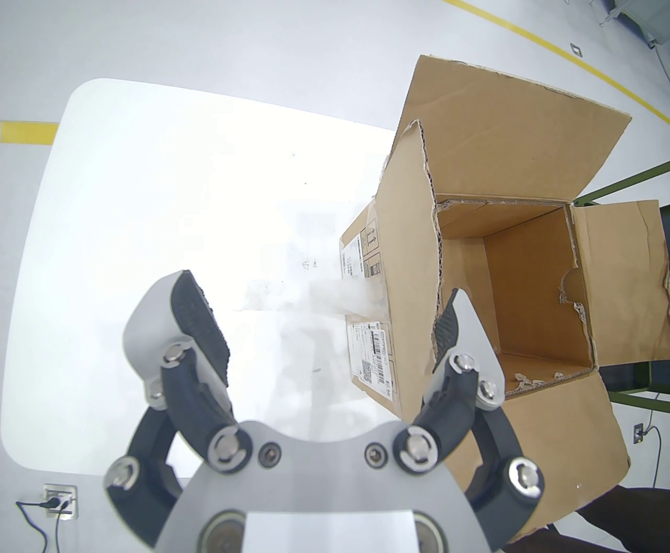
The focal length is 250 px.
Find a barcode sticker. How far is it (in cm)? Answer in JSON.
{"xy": [368, 352], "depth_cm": 29.2}
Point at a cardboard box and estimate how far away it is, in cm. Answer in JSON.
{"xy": [492, 158], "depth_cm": 26.1}
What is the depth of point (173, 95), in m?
0.392
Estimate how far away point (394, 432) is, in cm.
6.3
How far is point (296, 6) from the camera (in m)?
1.188
